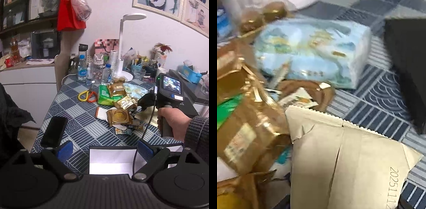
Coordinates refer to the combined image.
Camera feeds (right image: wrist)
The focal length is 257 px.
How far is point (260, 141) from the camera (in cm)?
23.3
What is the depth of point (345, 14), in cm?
45.7
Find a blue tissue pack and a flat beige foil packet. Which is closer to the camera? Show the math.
Blue tissue pack: at (316, 50), depth ~ 31.8 cm
Flat beige foil packet: at (347, 174), depth ~ 12.4 cm
Compare the depths: 12.4 < 31.8
Closer to the camera: flat beige foil packet
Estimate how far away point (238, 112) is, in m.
0.234
